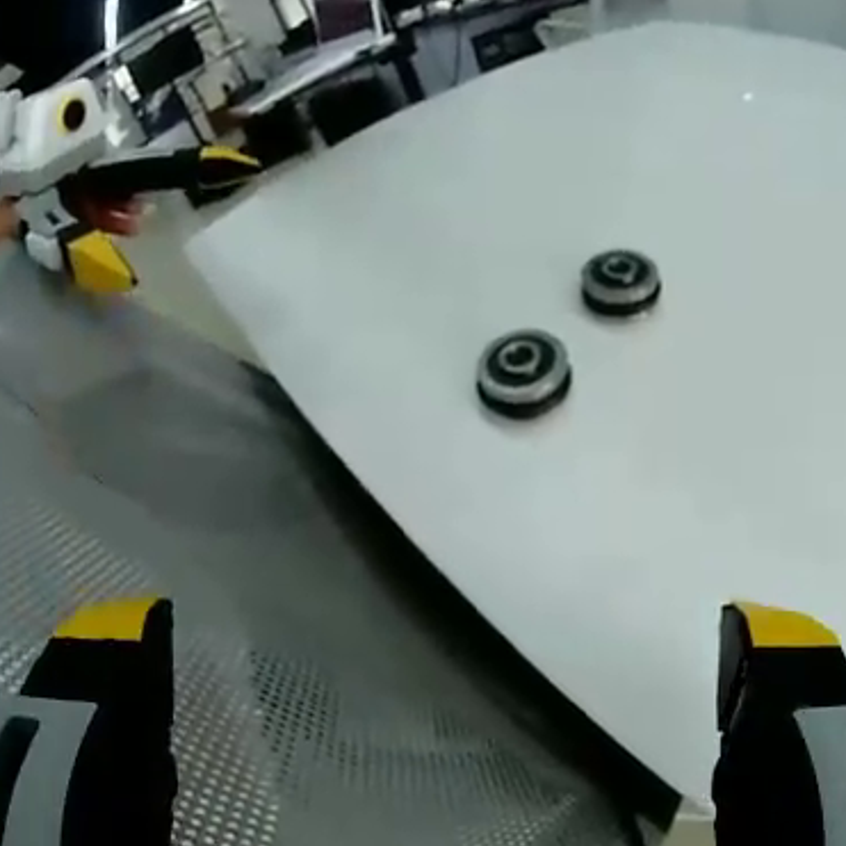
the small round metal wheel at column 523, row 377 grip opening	4.0 cm
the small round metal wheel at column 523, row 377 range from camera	20.5 cm
